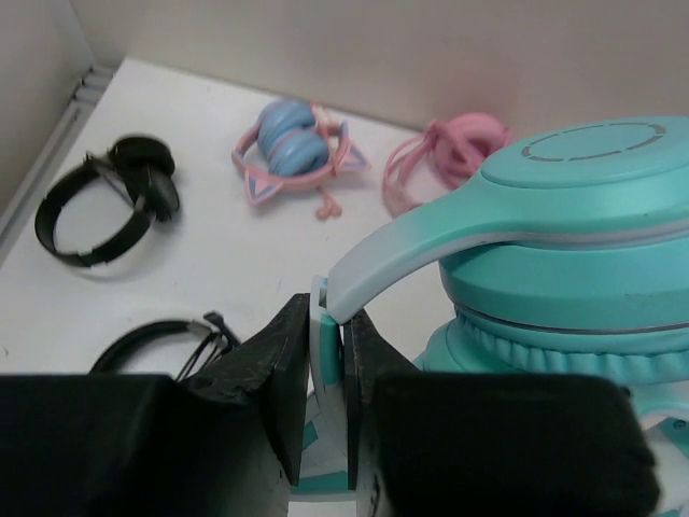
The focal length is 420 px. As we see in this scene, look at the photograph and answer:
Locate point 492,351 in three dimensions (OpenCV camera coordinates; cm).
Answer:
(4.3, 2.6, 12.2)

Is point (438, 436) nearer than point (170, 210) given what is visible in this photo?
Yes

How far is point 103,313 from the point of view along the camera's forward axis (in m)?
0.46

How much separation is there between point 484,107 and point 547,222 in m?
0.60

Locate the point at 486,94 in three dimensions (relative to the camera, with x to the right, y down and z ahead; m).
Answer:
(0.206, -0.244, 0.611)

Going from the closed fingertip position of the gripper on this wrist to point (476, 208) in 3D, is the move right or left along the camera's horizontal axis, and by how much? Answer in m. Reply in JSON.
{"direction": "right", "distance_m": 0.042}

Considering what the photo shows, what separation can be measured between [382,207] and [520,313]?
50.9cm

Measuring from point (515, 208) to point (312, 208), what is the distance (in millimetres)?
488

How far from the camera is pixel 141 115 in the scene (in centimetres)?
59.3

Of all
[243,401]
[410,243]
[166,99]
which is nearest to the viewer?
[243,401]

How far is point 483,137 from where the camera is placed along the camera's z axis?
592 mm

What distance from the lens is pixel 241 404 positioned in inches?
2.12

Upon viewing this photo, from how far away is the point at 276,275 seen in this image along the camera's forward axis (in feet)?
1.74

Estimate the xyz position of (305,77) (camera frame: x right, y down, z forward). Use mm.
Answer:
(-59, -277, 629)

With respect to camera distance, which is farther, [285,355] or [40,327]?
[40,327]

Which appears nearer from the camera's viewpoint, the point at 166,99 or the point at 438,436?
the point at 438,436

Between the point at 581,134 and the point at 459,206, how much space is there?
0.05 m

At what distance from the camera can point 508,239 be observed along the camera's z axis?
110 millimetres

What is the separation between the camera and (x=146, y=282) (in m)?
0.49

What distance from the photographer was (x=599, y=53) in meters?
0.53

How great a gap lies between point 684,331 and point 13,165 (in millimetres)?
676

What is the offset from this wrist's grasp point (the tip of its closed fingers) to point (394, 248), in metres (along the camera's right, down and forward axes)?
(0.020, -0.021, -0.031)

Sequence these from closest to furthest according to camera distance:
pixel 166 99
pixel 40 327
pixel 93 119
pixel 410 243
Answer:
1. pixel 410 243
2. pixel 40 327
3. pixel 93 119
4. pixel 166 99

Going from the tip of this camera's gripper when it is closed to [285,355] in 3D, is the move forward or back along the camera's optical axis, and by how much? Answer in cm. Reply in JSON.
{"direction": "back", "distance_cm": 5.7}

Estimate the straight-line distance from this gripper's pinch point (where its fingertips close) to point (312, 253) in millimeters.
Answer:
406

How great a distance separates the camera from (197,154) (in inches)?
22.99

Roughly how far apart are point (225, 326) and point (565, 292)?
1.168 ft
